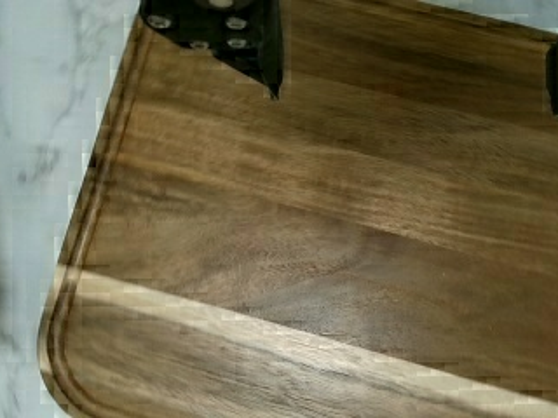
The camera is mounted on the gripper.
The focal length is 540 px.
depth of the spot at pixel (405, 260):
13.0 inches
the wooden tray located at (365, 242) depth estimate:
13.1 inches
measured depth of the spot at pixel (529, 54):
13.3 inches
